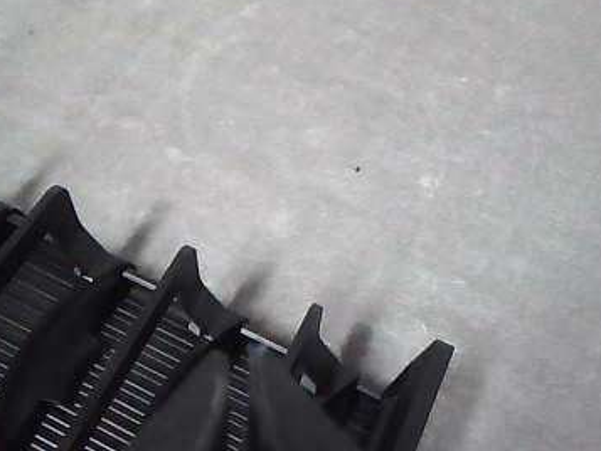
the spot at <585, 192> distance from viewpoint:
0.434 m
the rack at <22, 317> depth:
0.336 m
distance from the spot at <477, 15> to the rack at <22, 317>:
0.342 m
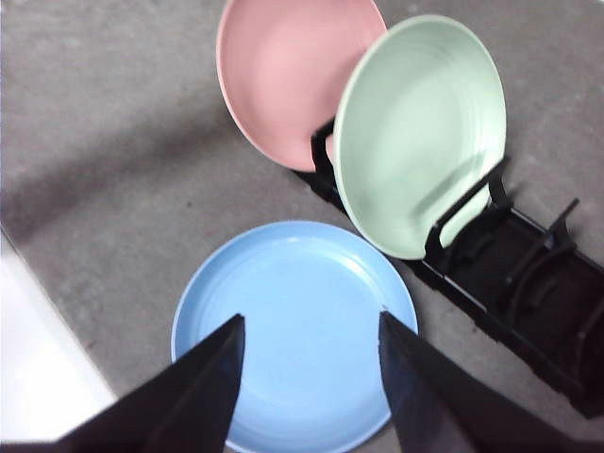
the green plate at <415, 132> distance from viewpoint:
0.379 m
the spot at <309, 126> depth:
0.441 m
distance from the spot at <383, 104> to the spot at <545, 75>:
0.305 m
